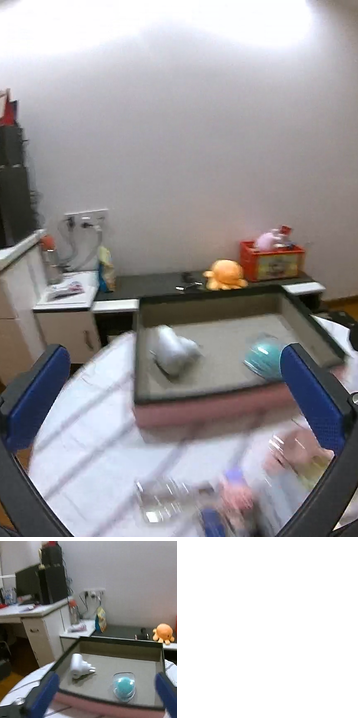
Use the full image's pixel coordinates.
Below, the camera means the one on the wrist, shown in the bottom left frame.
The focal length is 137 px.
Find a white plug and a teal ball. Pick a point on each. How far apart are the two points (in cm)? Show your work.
White plug: at (79, 666), depth ≈ 34.5 cm
Teal ball: at (123, 684), depth ≈ 29.0 cm
Offset across the image ≈ 11.4 cm
Depth offset = 34.5 - 29.0 = 5.5 cm
Distance = sqrt(offset across the image^2 + depth offset^2) = sqrt(11.4^2 + 5.5^2) = 12.7 cm
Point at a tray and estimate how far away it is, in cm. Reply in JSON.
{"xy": [109, 704], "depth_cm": 23.0}
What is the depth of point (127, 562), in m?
1.13
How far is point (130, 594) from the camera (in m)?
1.27
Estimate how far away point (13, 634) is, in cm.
206.3
